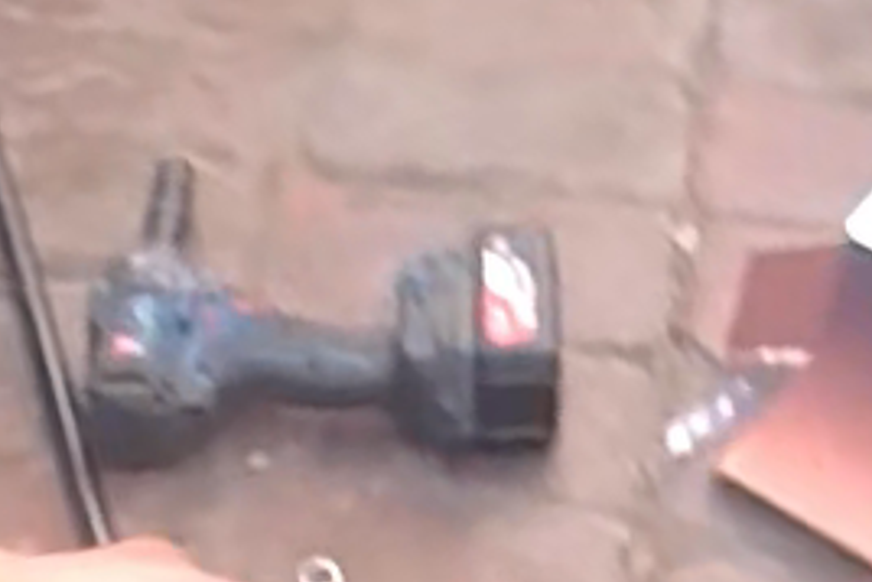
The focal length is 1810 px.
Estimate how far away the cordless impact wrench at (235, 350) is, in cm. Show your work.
Edges: (87, 310), (562, 310)
True size across the line of sight ≈ 26.0 cm
Apparent size = 562 − 87 = 475 px
Depth = focal length × true size / apparent size = 1810 × 26.0 / 475 = 99.1 cm
